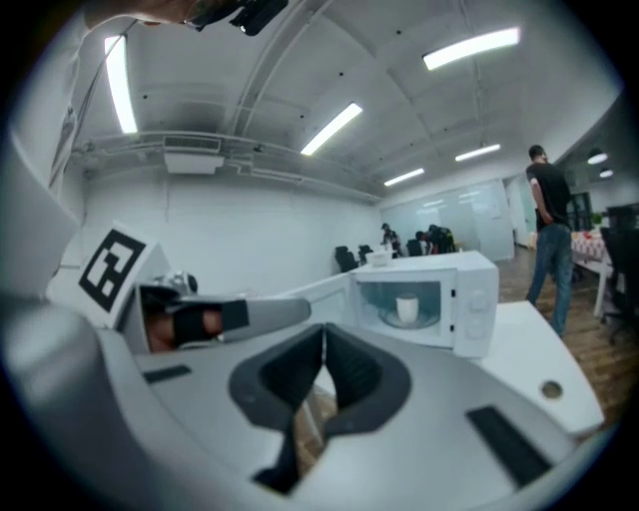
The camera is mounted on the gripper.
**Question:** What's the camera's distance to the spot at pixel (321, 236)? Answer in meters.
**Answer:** 3.94

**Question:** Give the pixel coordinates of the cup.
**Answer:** (406, 307)

